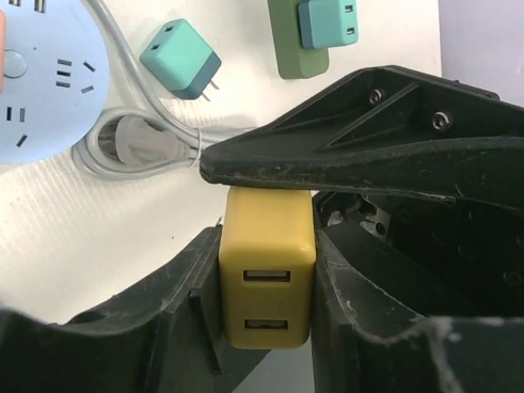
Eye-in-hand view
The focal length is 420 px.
Looking at the gripper camera image, is the yellow charger narrower than 1 cm?
Answer: Nope
Against the round blue power strip, is the yellow charger positioned right or left in this shot?
Answer: Right
Against the round blue power strip, is the yellow charger down or up in the picture?
Answer: Down
